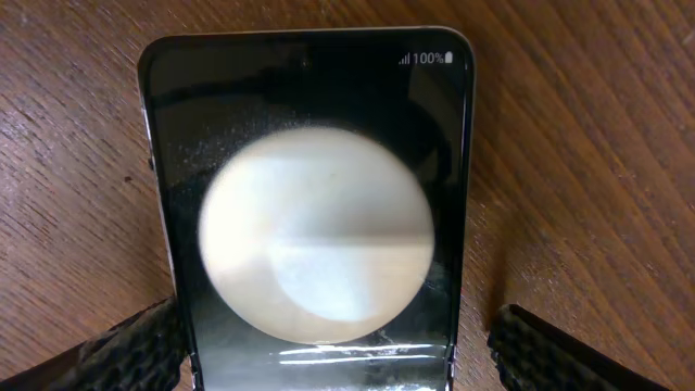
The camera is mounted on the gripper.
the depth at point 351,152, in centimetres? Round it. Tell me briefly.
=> 8 cm, roughly.
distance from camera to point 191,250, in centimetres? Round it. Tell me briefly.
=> Close to 9 cm.
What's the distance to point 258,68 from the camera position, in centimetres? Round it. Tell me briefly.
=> Maybe 8 cm.
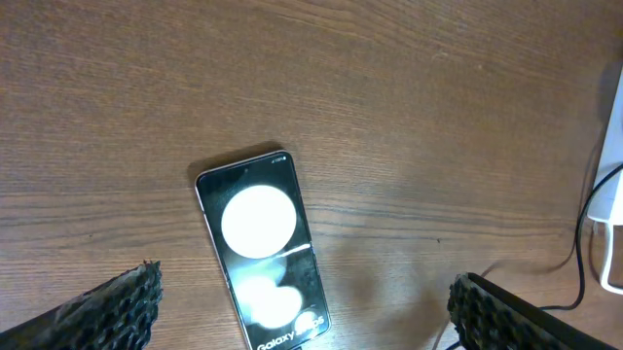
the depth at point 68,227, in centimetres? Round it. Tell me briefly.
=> 20 cm, roughly.
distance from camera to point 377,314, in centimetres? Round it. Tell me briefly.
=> Close to 30 cm.
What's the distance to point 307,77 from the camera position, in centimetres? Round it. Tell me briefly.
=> Maybe 24 cm.
